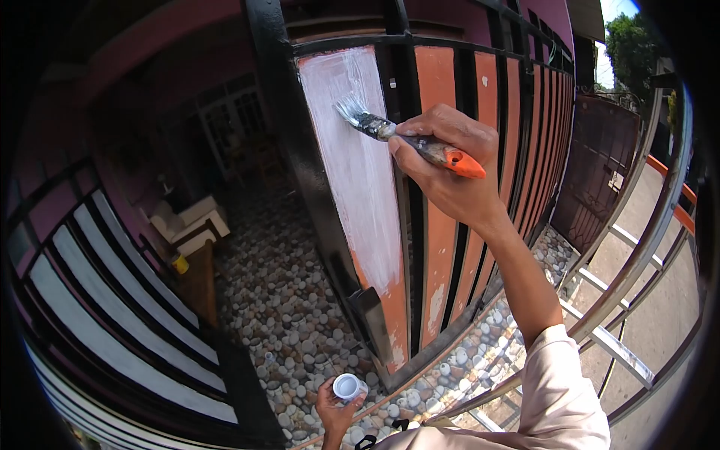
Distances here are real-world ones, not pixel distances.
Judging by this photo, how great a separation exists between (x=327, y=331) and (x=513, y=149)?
1519 mm

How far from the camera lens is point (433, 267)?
52.5cm

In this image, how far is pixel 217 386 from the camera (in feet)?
2.312

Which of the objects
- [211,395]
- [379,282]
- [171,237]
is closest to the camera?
[379,282]

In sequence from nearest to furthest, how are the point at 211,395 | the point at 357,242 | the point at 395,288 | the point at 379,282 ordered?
the point at 357,242 < the point at 379,282 < the point at 395,288 < the point at 211,395

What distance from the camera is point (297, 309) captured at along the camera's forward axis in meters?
1.668

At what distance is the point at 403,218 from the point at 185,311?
3.831 ft

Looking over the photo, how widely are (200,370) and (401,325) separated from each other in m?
0.888

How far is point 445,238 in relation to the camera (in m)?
0.488

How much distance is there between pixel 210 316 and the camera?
1256 mm

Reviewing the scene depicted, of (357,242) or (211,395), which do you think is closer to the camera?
(357,242)

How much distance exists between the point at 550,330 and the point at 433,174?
0.828 ft

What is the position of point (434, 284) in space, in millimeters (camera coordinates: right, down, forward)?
(194, 143, 579)

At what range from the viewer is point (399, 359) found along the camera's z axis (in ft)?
2.457

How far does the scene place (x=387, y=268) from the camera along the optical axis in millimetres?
409

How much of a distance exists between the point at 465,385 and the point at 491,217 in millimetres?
1424

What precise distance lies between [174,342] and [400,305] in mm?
1001

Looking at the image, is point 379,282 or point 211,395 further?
point 211,395

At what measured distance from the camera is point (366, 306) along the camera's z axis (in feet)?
1.052

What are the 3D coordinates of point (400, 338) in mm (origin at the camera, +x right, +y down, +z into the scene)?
(115, 321, 626)

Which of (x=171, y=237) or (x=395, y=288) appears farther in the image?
(x=171, y=237)

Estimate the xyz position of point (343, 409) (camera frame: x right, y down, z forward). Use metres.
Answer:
(-0.035, 0.353, 0.352)

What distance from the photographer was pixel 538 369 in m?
0.183
